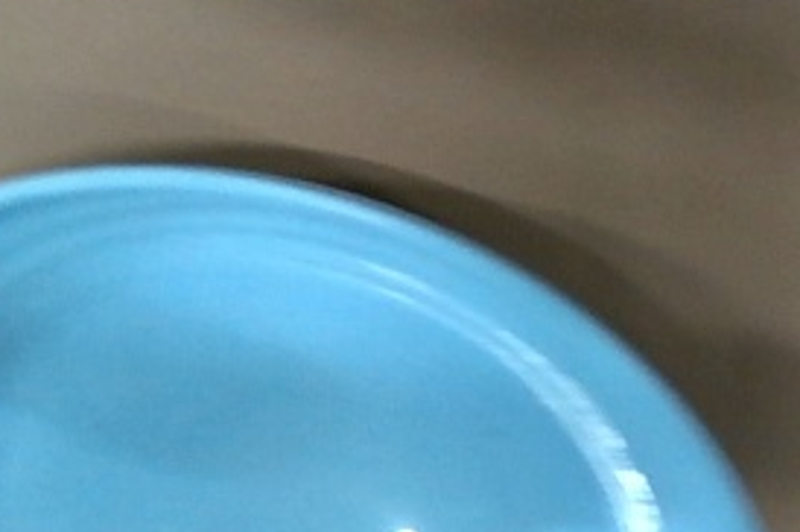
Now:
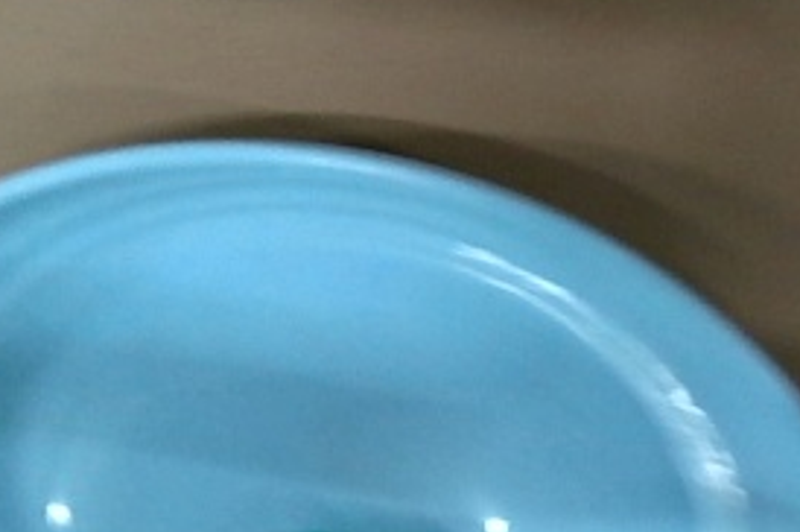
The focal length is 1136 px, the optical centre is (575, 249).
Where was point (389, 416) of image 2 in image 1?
[333, 436]
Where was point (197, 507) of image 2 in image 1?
[140, 497]
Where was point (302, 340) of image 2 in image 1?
[262, 357]
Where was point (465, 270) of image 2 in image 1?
[422, 314]
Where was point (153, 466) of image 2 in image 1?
[105, 455]
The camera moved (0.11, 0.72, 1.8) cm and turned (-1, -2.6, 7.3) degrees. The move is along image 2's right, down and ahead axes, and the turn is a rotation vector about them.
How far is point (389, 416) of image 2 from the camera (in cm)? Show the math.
Match in image 1: (333, 436)
Lens distortion: small
Without the rotation = (333, 436) rotated by (1, 2.6, -7.3) degrees = (411, 440)
Disparity in y = 440 - 416 = 24 px
Pixels from centre = 440 - 249 = 191 px
Depth = (focal length * move down - pixels from centre * move ahead) / disparity = (1136 * 0.72 - 191 * 1.8) / 24 = (817.92 - 343.8) / 24 = 474.12 / 24 = 19.8 cm
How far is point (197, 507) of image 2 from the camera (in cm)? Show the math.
Match in image 1: (140, 497)
Lens distortion: small
Without the rotation = (140, 497) rotated by (1, 2.6, -7.3) degrees = (232, 522)
Disparity in x = 232 - 197 = 35 px
Pixels from centre = 232 - 575 = -343 px
Depth = (focal length * move right - pixels from centre * move ahead) / disparity = (1136 * 0.11 - (-343) * 1.8) / 35 = (124.96 - (-617.4)) / 35 = 742.36 / 35 = 21.2 cm
